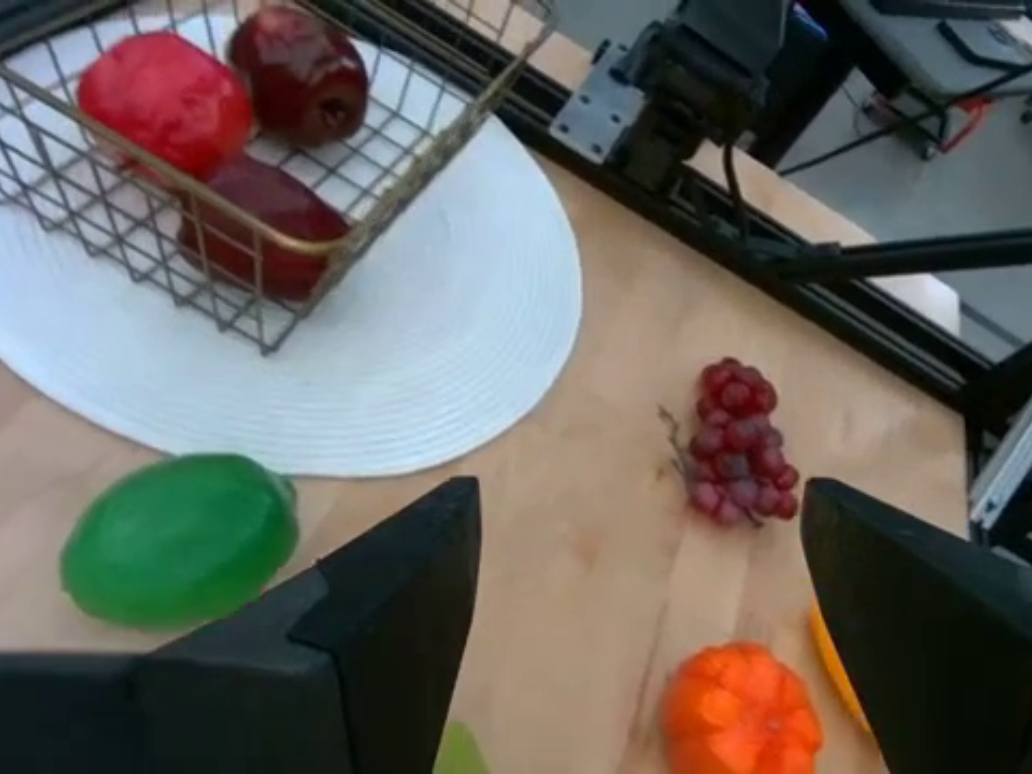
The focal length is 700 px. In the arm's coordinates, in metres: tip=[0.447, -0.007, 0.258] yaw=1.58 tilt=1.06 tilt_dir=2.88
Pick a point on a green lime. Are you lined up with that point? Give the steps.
Green lime: at (179, 540)
Where the gripper would land, going straight down: (345, 768)
Error right in the picture ≈ -0.084 m
Error up in the picture ≈ 0.063 m
Picture right, in the arm's axes = (cos(yaw), sin(yaw)) = (cos(1.58), sin(1.58)) = (-0.009, 1.000)
Picture up, in the arm's axes = (-sin(yaw), cos(yaw)) = (-1.000, -0.009)
Move = error right * picture right + error up * picture up = -0.084 * (-0.009, 1.000) + 0.063 * (-1.000, -0.009) = (-0.062, -0.085) m
Goal = tip + move = (0.447, -0.007) + (-0.062, -0.085) = (0.385, -0.092) m
Length of the move = sqrt((-0.062)^2 + (-0.085)^2) = 0.105 m
Lined up (within 0.02 m)? 0.105 >= 0.02, so no
